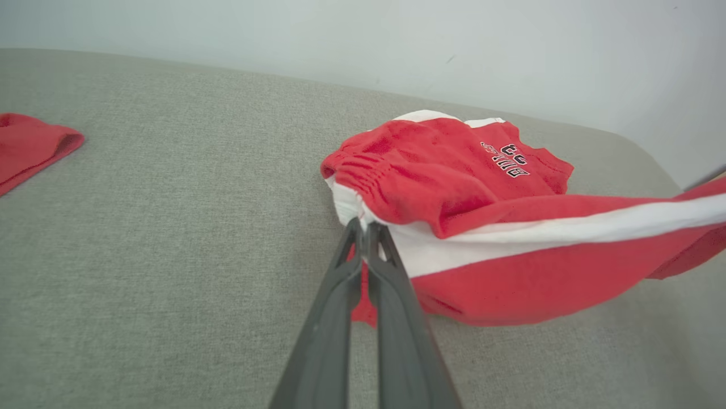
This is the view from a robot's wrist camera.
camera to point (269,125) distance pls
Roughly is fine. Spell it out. Twenty-five centimetres.
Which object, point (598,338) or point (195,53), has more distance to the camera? Point (195,53).
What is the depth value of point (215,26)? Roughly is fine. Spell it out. Thirty-nine centimetres.
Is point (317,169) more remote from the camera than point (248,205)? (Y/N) Y.
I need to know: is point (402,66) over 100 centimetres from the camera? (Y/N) N.
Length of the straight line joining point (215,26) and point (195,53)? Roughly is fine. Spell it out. Five centimetres.
